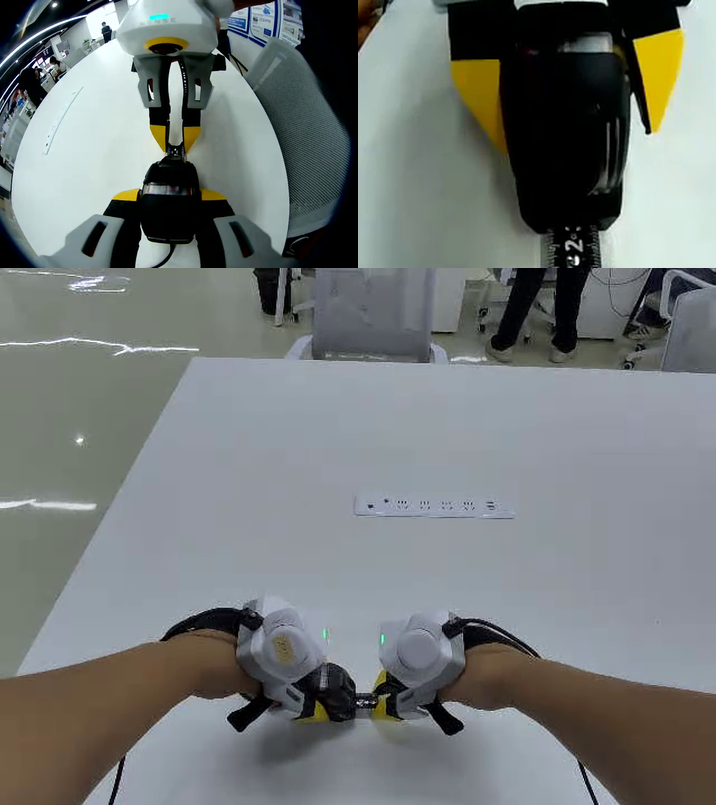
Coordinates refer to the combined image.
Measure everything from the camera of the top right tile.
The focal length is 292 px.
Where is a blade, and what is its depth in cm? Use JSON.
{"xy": [574, 257], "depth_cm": 12.0}
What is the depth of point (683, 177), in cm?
15.3
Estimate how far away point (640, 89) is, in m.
0.116
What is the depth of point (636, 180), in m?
0.153
